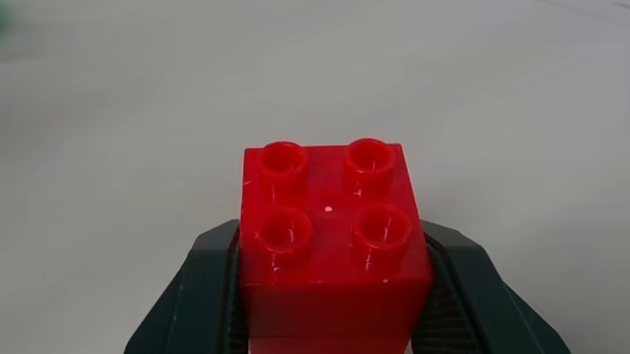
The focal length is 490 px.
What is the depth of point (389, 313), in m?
0.080
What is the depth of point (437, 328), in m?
0.073
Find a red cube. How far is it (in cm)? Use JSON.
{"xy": [330, 246], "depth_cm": 7.8}
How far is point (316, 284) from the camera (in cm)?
7.4
